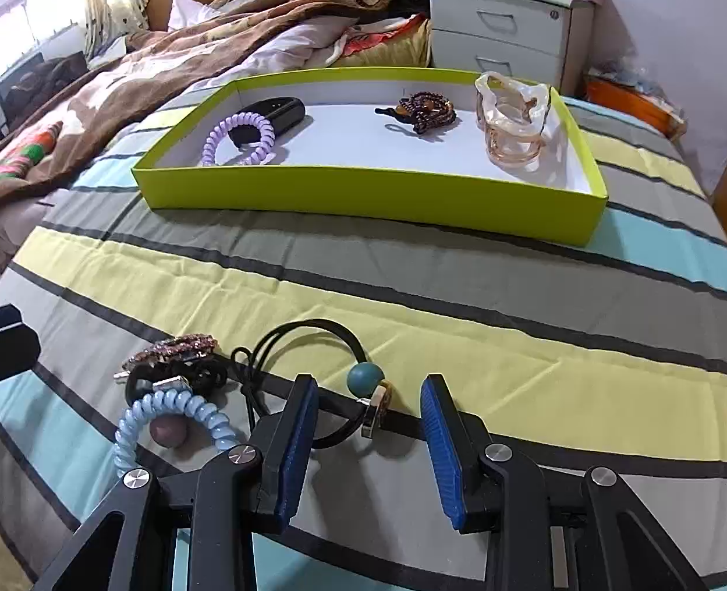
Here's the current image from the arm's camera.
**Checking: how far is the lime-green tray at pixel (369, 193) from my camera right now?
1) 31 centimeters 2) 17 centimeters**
2)

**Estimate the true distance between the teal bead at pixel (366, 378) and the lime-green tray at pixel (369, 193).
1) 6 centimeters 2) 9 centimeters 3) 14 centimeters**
2)

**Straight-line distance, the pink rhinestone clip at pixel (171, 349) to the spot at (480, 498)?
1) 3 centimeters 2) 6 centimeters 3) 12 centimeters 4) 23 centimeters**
3)

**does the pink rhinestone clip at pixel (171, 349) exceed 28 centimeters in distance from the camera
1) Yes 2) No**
2)

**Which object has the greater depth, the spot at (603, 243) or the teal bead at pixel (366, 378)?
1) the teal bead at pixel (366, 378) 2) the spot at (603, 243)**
2)

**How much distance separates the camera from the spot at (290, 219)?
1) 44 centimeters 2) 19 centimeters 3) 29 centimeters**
2)

